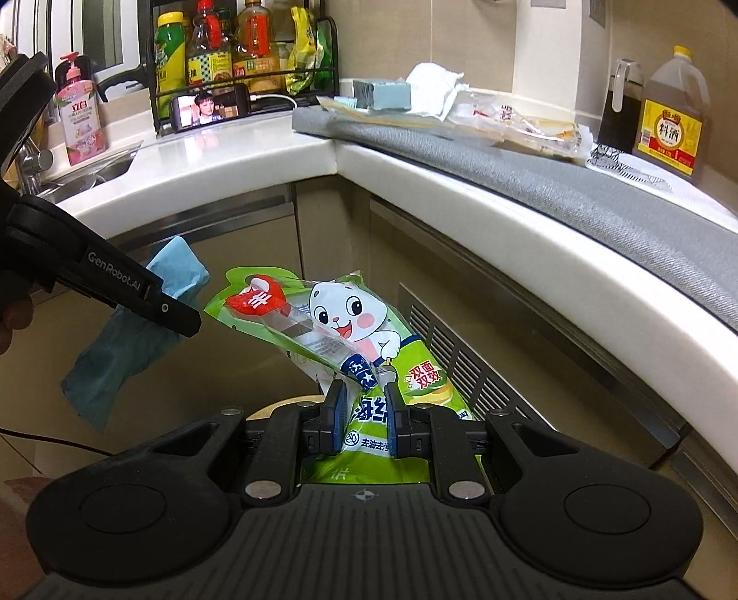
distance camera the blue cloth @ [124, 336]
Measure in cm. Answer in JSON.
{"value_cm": 15.8}
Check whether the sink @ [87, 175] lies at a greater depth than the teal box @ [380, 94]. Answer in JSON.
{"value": true}
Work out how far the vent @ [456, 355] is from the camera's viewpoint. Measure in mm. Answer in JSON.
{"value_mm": 318}
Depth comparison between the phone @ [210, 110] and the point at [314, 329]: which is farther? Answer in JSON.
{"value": "phone @ [210, 110]"}
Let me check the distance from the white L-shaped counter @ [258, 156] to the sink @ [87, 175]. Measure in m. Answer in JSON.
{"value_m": 0.427}
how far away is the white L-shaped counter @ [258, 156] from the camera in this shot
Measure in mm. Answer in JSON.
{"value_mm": 314}
